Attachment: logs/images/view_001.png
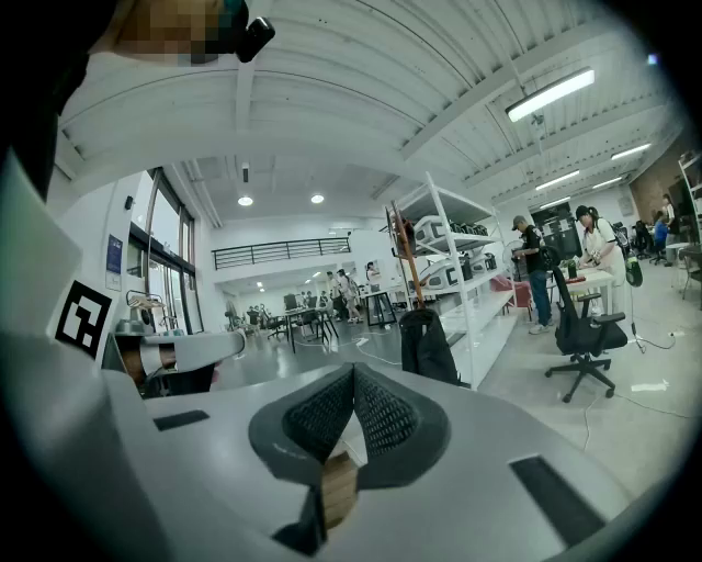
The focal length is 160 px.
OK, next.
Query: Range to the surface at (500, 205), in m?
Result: Roughly 3.43m.
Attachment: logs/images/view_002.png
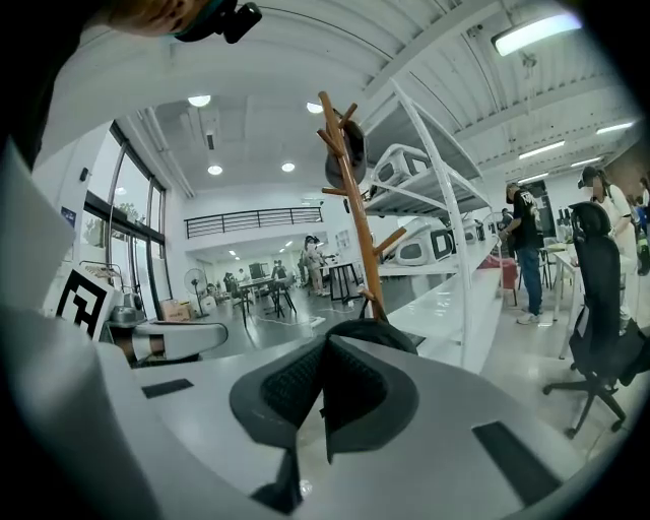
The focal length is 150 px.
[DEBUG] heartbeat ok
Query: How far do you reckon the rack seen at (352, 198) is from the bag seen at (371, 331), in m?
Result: Looks like 0.33m.
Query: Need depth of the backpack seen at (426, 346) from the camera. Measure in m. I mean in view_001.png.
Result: About 0.84m from the camera.
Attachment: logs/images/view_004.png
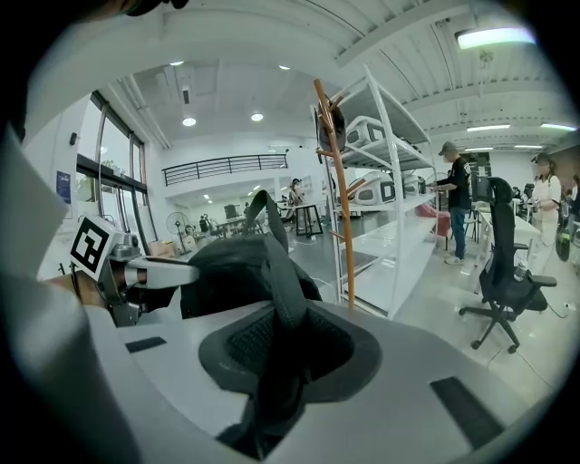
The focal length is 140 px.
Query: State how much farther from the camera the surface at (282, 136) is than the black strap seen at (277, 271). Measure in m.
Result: That's about 5.96m.
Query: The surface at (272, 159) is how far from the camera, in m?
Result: Approximately 6.07m.
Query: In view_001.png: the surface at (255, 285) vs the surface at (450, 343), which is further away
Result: The surface at (255, 285) is further away.
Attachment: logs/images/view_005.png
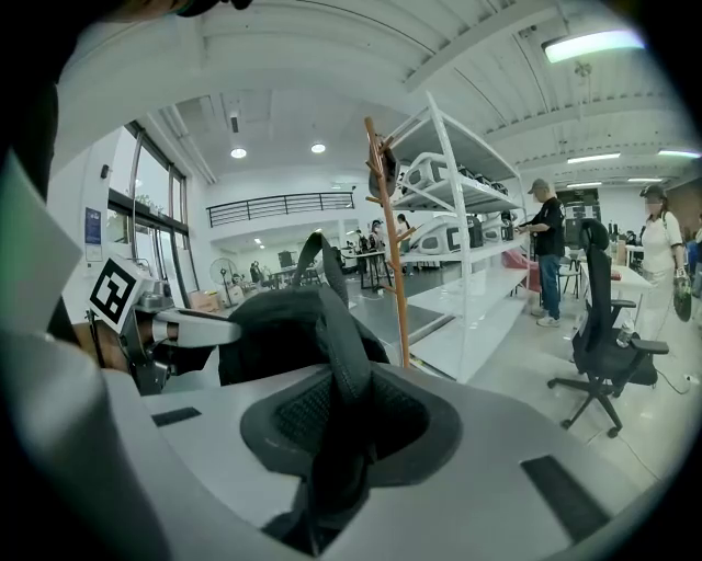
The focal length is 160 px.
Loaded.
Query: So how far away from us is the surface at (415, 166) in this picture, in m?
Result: The surface at (415, 166) sits about 0.87m away.
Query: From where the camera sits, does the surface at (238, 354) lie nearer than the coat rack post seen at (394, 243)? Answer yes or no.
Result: Yes
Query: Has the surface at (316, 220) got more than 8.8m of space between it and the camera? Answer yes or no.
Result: No
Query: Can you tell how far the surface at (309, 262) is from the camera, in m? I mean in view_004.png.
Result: 1.94m or so.
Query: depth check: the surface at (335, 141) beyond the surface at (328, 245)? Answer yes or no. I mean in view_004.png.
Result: No
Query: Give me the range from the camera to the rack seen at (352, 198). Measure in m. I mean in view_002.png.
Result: 0.37m.
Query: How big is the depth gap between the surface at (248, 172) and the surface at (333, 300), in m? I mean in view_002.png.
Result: 1.87m more distance.
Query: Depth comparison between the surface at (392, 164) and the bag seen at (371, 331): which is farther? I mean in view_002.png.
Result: I think the surface at (392, 164).
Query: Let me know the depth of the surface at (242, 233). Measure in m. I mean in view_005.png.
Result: I'd say 5.29m.
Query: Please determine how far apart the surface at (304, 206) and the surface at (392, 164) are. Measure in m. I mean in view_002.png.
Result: approx 6.27m
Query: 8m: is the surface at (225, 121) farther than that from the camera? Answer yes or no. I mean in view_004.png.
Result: No
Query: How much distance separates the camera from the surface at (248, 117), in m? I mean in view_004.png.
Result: I'd say 4.47m.
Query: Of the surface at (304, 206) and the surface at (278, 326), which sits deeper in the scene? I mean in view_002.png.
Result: The surface at (304, 206) is farther.
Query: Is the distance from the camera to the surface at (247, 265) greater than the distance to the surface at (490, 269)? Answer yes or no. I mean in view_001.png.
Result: Yes
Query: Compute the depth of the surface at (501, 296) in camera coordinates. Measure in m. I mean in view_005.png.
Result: Around 1.07m.
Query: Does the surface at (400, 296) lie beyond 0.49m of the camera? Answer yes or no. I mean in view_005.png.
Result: Yes
